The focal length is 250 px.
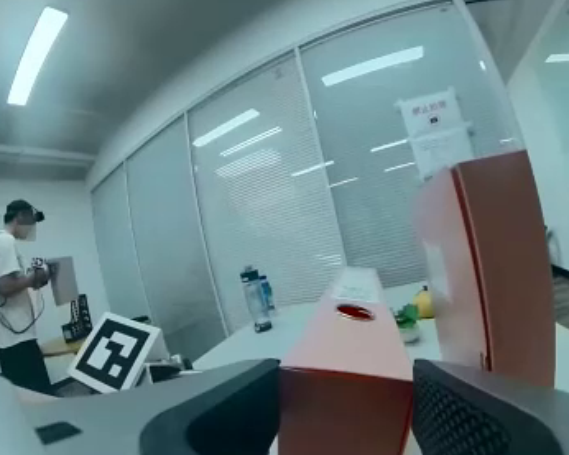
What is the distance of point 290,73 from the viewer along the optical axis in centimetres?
160.9

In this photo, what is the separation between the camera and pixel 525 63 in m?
1.524

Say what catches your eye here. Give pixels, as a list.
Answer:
- person (7, 273)

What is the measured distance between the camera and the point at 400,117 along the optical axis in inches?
49.42

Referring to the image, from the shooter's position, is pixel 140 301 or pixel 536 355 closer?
pixel 536 355

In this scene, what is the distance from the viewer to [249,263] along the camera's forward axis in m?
1.798

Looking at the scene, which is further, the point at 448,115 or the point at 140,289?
the point at 140,289

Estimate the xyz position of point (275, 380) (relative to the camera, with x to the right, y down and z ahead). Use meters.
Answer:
(-0.005, 0.057, 0.086)

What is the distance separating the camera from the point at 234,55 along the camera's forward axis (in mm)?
1863

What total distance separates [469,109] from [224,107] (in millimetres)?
1728

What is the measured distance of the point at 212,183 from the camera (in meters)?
1.965

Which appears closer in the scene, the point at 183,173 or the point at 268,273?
the point at 268,273

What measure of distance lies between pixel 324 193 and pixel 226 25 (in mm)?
1812

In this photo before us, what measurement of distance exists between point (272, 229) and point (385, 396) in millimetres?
1620

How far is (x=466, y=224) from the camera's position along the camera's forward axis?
135 mm

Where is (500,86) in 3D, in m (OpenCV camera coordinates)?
(1.142, -0.827, 0.942)

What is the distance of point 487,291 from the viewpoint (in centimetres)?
12.7

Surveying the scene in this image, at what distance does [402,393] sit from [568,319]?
233.0 centimetres
